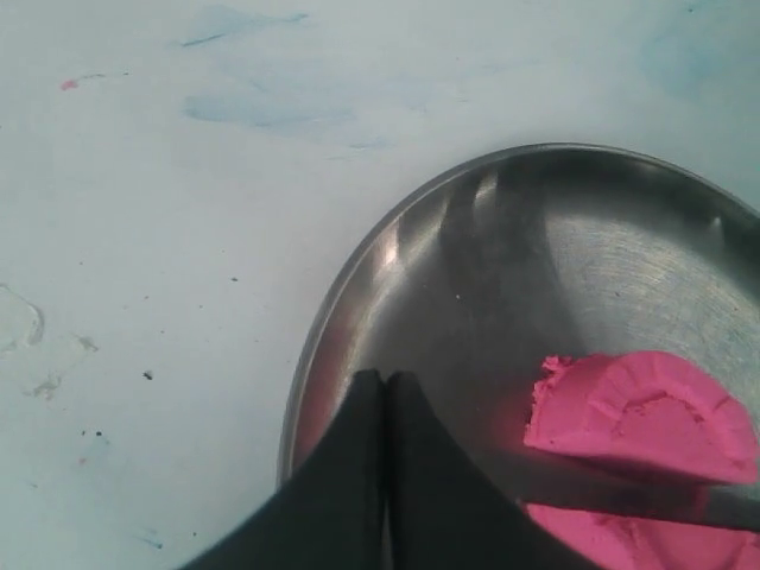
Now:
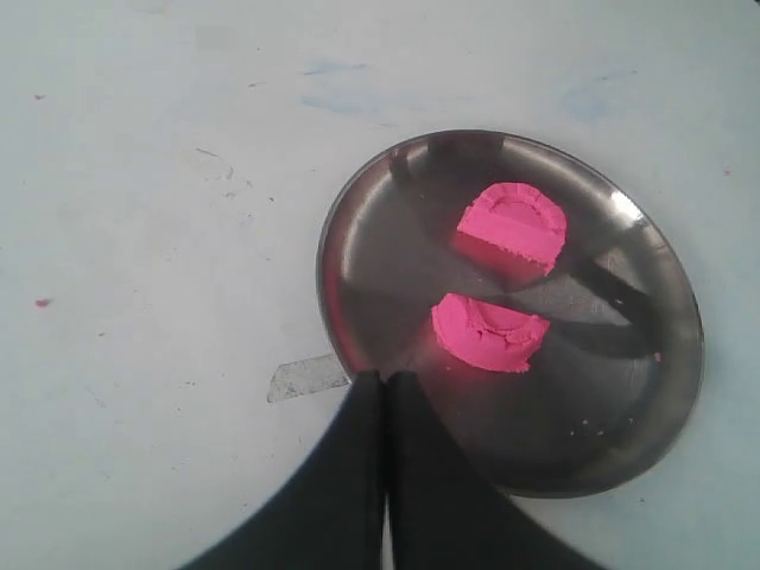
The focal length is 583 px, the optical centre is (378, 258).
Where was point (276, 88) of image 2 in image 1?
[124, 86]
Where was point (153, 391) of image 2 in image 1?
out of view
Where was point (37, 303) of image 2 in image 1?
out of view
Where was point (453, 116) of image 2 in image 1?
[478, 111]
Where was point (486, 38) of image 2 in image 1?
out of view
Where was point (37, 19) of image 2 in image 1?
out of view
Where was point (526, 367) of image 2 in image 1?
out of view
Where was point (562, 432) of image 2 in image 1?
out of view
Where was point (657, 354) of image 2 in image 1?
out of view
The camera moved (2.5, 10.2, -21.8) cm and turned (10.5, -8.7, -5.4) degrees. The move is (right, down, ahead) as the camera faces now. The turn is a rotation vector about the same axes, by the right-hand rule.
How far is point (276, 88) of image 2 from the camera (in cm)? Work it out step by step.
Same point in image 1: (124, 86)
Lens distortion: small
Without the rotation = (124, 86) rotated by (-10.5, 8.7, 5.4) degrees = (242, 186)
Parallax in y = 186 - 88 = 98 px
Pixels from centre = 186 - 258 = -72 px
Depth = (focal length * move down - pixels from centre * move ahead) / parallax = (583 * 10.2 - (-72) * (-21.8)) / 98 = (5946.6 - 1569.6) / 98 = 4377 / 98 = 44.7 cm
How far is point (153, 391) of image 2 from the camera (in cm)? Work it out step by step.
Same point in image 1: out of view, so can't triangulate
Estimated depth: about 31.4 cm
